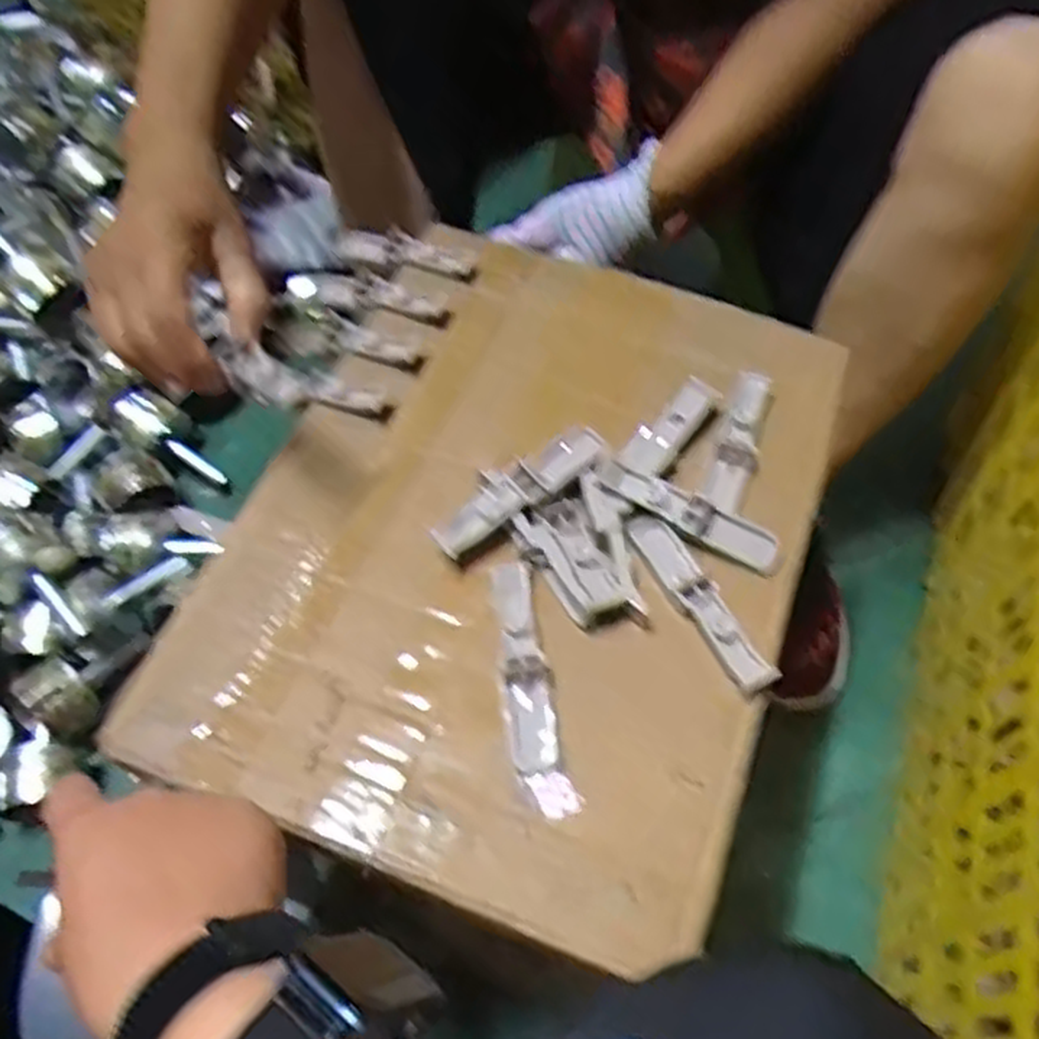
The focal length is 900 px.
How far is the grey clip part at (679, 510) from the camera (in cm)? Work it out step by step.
Endpoints: (601, 469), (778, 562)
Physical size ~ 10.0 cm
Apparent size = sqrt((778 - 601)**2 + (562 - 469)**2) = 200 px
Depth = focal length * physical size / apparent size = 900 * 10.0 / 200 = 45.0 cm
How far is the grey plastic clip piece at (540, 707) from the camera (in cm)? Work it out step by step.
Endpoints: (500, 564), (557, 820)
Physical size ~ 11.9 cm
Apparent size = sqrt((557 - 500)**2 + (820 - 564)**2) = 262 px
Depth = focal length * physical size / apparent size = 900 * 11.9 / 262 = 40.9 cm
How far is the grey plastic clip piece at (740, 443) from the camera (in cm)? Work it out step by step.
Endpoints: (759, 373), (719, 511)
Physical size ~ 7.7 cm
Apparent size = sqrt((759 - 719)**2 + (511 - 373)**2) = 144 px
Depth = focal length * physical size / apparent size = 900 * 7.7 / 144 = 48.1 cm
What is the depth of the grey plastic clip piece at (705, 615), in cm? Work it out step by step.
Endpoints: (636, 516), (765, 690)
Physical size ~ 10.4 cm
Apparent size = sqrt((765 - 636)**2 + (690 - 516)**2) = 217 px
Depth = focal length * physical size / apparent size = 900 * 10.4 / 217 = 43.1 cm
